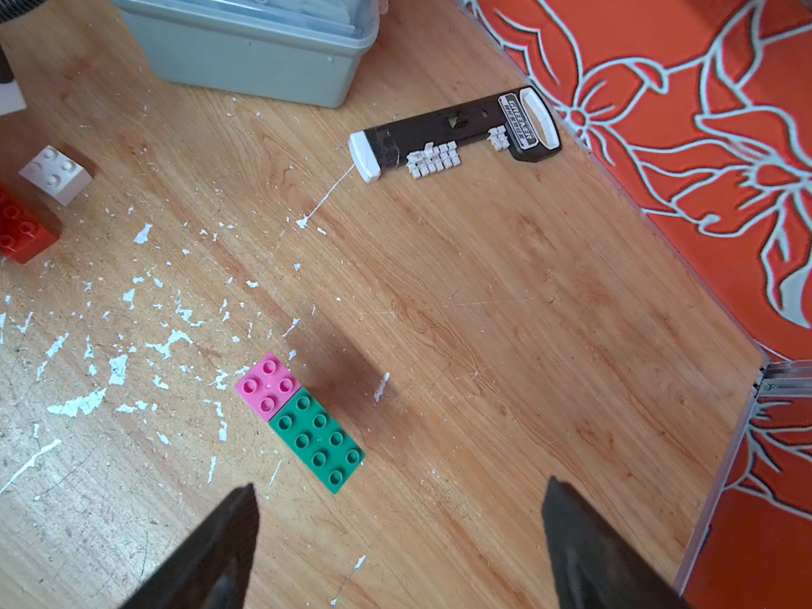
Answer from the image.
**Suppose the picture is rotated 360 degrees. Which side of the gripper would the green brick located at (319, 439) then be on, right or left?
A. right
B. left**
B

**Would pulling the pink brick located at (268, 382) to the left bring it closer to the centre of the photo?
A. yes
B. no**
B

